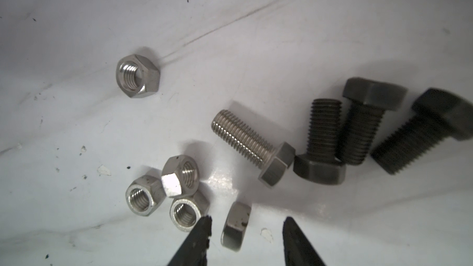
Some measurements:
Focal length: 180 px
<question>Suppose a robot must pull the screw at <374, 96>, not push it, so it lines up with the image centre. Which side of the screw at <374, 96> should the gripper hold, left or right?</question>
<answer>left</answer>
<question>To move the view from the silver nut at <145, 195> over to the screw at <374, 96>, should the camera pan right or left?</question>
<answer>right</answer>
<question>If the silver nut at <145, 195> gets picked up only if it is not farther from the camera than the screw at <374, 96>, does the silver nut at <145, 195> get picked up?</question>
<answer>no</answer>
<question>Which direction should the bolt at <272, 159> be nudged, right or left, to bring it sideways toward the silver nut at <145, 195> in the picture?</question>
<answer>left</answer>
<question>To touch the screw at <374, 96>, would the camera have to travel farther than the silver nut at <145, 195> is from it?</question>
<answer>no</answer>
